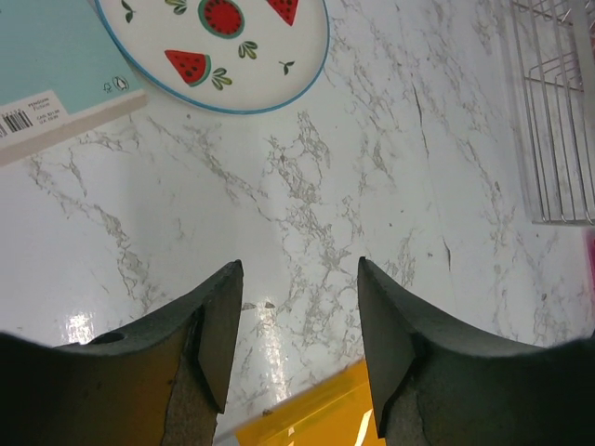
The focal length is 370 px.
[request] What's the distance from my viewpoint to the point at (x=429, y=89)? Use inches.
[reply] about 17.2 inches
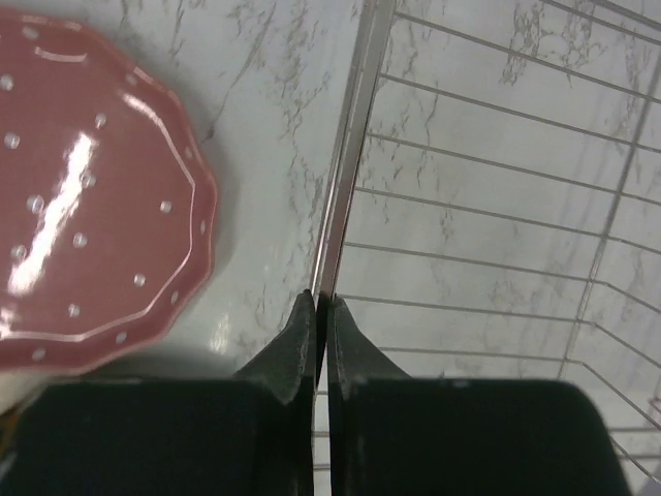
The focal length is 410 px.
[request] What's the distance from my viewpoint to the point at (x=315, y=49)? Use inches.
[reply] about 9.6 inches
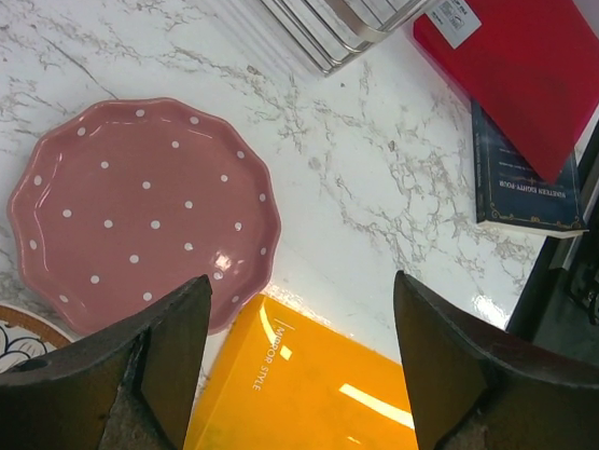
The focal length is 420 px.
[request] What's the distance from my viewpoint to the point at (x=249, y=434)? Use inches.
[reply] about 13.2 inches
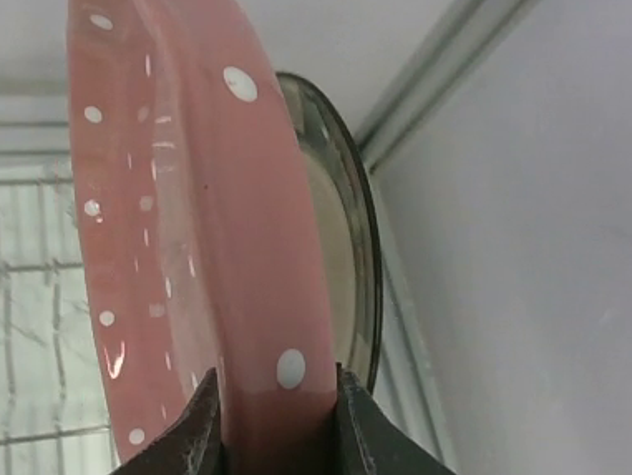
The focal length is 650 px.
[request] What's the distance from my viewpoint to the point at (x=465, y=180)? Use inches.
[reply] about 18.5 inches
